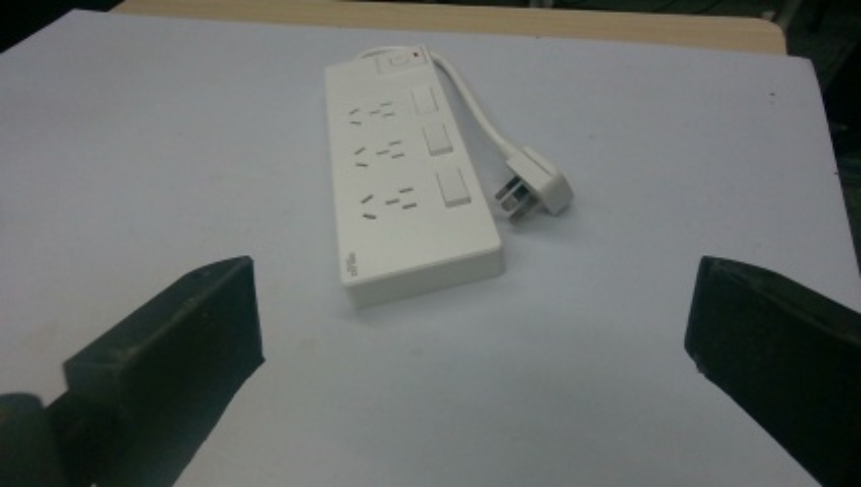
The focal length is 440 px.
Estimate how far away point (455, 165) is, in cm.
26.4
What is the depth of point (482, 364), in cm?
21.3
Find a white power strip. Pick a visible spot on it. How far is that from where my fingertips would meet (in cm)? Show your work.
Where the fingertips would meet: pixel (464, 276), depth: about 11.2 cm
White power strip: pixel (419, 246), depth: about 23.2 cm
Ahead = object depth - fingertip depth = 23.2 - 11.2 = 12.0 cm
Right of the fingertips: about -1.4 cm
Down from the fingertips: about -0.7 cm
Straight-line distance = sqrt(ahead^2 + right^2 + down^2) = sqrt(12.0^2 + (-1.4)^2 + (-0.7)^2) = 12.1 cm
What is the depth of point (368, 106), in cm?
31.4
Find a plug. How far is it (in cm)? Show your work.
Position in the image: (539, 187)
Edge pixels: (501, 203), (558, 170)
Span in pixels = sqrt((558 - 501)^2 + (203 - 170)^2) = 66 px
Physical span: about 3.7 cm
Depth = focal length * physical span / span in pixels = 440 * 3.7 / 66 = 24.7 cm
